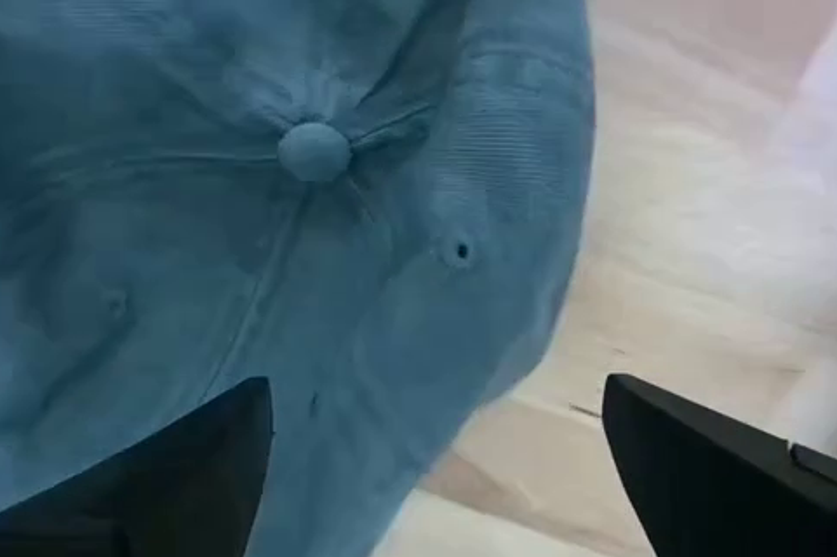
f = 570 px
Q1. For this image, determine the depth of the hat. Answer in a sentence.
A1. In this image, the depth of the hat is roughly 164 millimetres.

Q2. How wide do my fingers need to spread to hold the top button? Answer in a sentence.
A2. Width-wise, the top button comes in at 17 millimetres.

